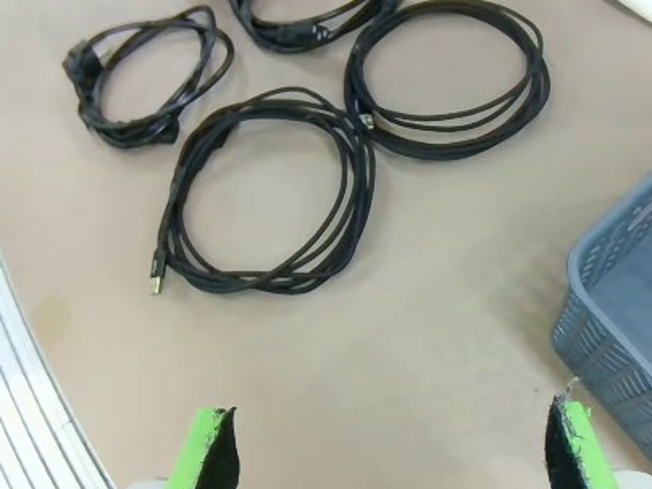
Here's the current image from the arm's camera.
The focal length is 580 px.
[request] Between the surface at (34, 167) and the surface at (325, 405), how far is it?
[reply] 364 mm
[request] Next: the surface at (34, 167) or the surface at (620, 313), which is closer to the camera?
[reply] the surface at (620, 313)
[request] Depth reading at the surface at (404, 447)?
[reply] 363 mm
